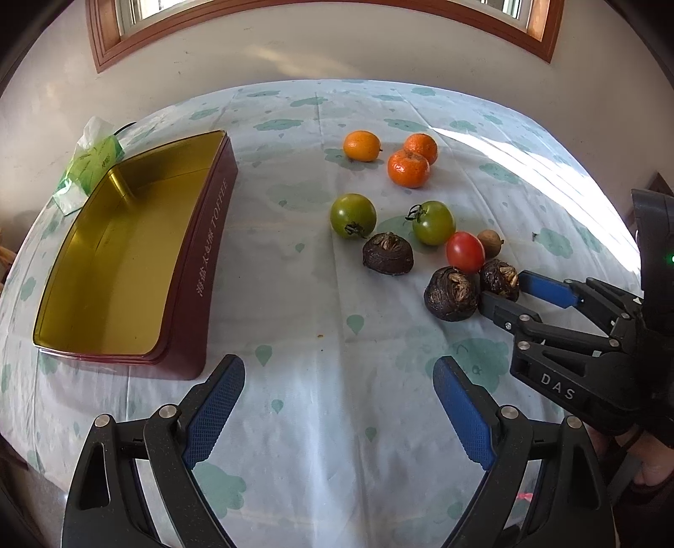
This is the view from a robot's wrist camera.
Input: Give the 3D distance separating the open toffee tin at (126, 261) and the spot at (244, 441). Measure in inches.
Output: Measured in 3D, the distance from the open toffee tin at (126, 261) to the spot at (244, 441) is 7.9 inches.
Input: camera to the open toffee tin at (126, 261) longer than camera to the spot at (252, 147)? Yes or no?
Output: no
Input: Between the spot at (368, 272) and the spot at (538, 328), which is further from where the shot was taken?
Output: Between the spot at (538, 328) and the spot at (368, 272), the object deeper in the scene is the spot at (368, 272).
